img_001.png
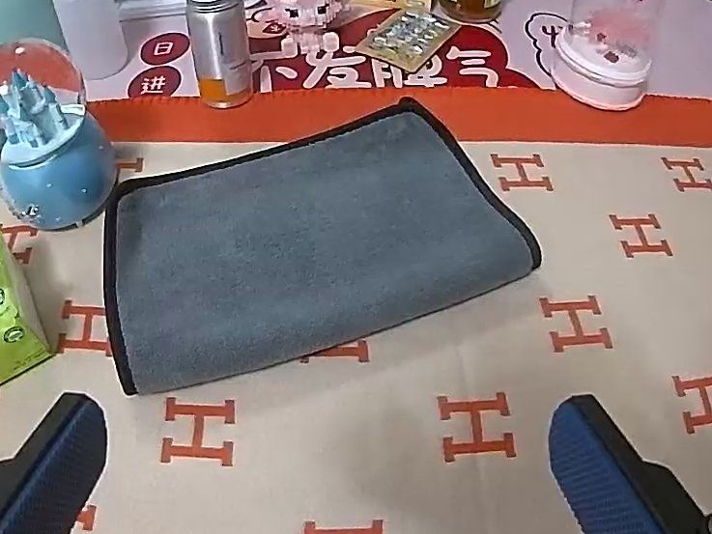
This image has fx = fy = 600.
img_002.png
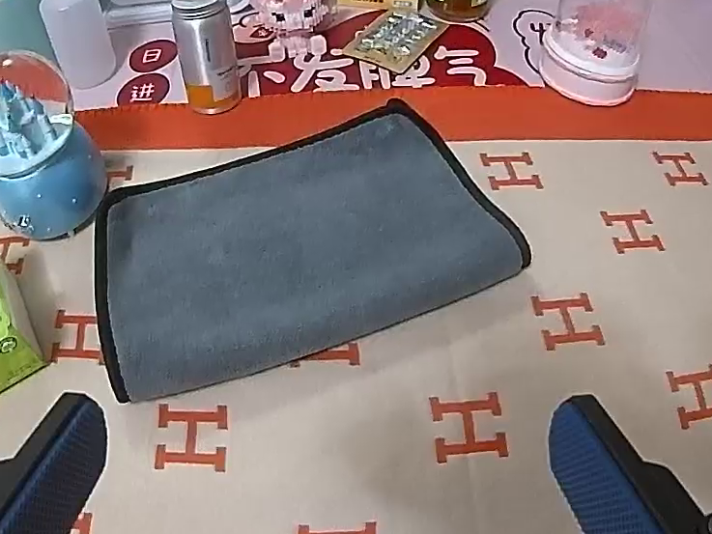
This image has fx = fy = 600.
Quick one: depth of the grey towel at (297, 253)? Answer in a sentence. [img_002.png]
The camera is separated from the grey towel at (297, 253) by 16.6 inches.
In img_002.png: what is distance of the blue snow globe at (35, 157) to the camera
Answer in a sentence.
The camera sees the blue snow globe at (35, 157) at a depth of 16.1 inches.
